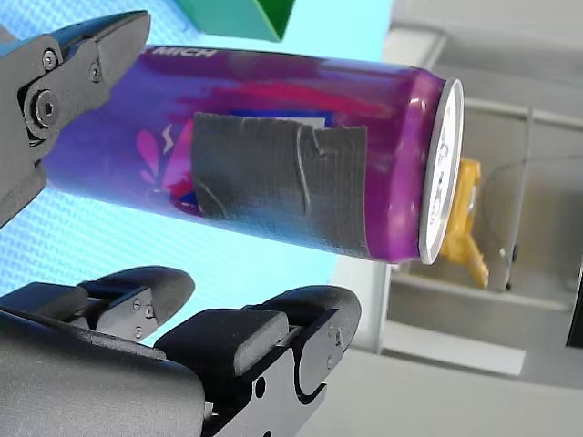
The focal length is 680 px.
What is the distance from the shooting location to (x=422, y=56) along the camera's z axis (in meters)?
1.633

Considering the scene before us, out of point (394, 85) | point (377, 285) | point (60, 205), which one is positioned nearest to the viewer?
point (394, 85)

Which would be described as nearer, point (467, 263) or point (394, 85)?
point (394, 85)

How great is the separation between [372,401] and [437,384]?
16.6 centimetres

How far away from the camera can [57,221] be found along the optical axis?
0.245 meters

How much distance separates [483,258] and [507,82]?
1.865ft

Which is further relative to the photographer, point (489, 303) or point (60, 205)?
point (489, 303)

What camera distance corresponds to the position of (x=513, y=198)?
1.634 m

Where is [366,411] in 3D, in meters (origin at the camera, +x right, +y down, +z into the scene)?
(0.241, 0.525, 1.504)

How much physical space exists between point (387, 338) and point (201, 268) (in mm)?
1411

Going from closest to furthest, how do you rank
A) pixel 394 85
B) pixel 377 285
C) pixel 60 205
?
pixel 394 85, pixel 60 205, pixel 377 285

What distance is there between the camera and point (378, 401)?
1512mm

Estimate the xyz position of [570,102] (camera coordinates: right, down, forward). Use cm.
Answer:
(90.7, -27.2, 175.4)

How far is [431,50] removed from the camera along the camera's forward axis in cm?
166.2

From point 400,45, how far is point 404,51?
37mm

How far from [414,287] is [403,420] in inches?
15.09

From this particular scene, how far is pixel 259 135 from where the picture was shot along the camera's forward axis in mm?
174

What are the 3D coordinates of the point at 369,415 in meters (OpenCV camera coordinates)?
(0.247, 0.535, 1.496)

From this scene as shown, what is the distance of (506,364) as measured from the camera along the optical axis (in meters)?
1.608

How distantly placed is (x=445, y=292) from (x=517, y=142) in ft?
1.481

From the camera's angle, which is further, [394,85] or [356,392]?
[356,392]

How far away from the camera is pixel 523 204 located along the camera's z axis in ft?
5.501

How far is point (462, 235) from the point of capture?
57.68 inches
